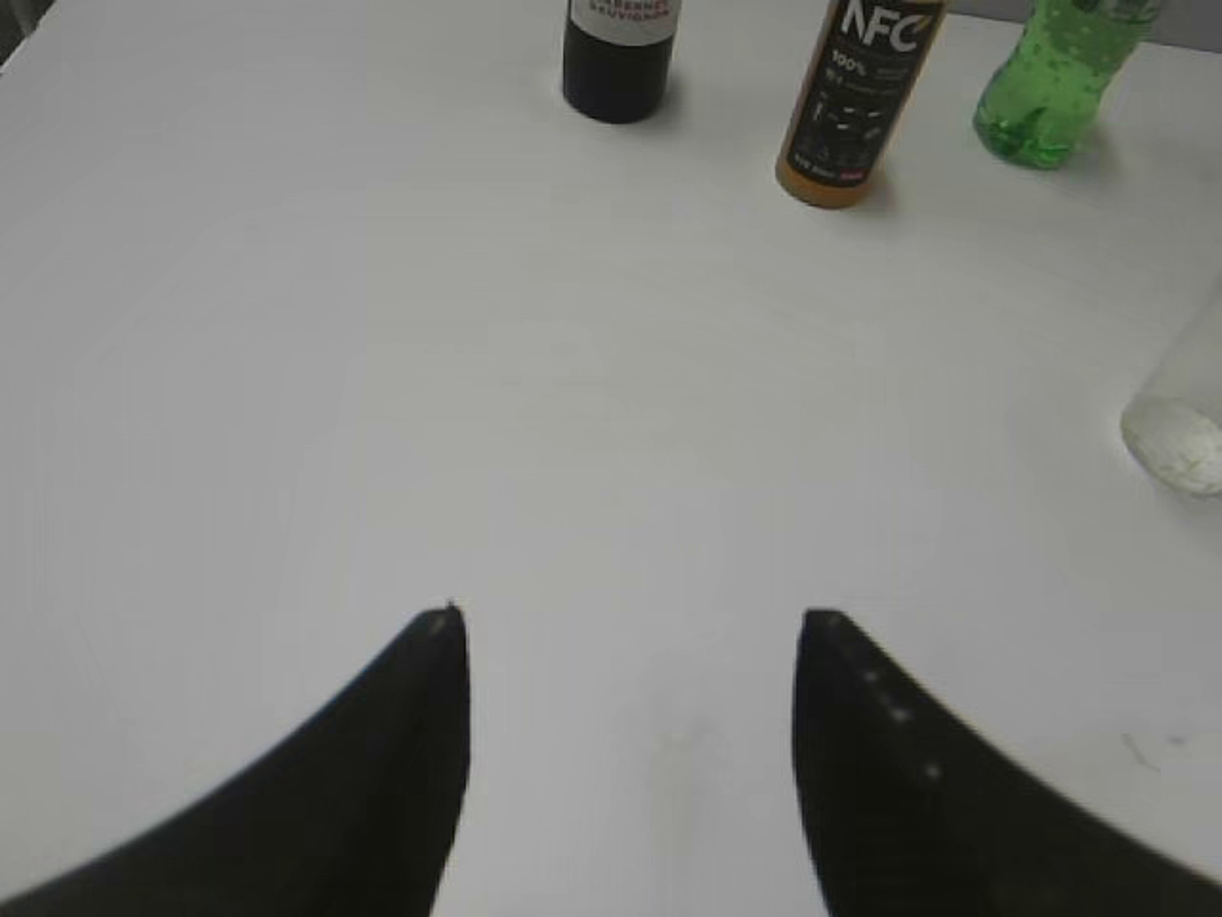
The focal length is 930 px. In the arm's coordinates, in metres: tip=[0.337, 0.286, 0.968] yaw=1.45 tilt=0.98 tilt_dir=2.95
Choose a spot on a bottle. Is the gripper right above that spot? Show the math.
Bottle: pixel (875, 42)
Spot straight below the gripper: below the picture
Offset right in the picture ≈ 0.128 m
Offset up in the picture ≈ 0.358 m
Picture right, in the arm's axes = (cos(yaw), sin(yaw)) = (cos(1.45), sin(1.45)) = (0.121, 0.993)
Picture up, in the arm's axes = (-sin(yaw), cos(yaw)) = (-0.993, 0.121)
Move = offset right × picture right + offset up × picture up = 0.128 × (0.121, 0.993) + 0.358 × (-0.993, 0.121) = (-0.340, 0.170) m
Goal = tip + move = (0.337, 0.286) + (-0.340, 0.170) = (-0.003, 0.456) m
Distance to move = √((-0.340)² + 0.170²) = 0.380 m
Lined up (within 0.02 m)? 0.380 ≥ 0.02, so no
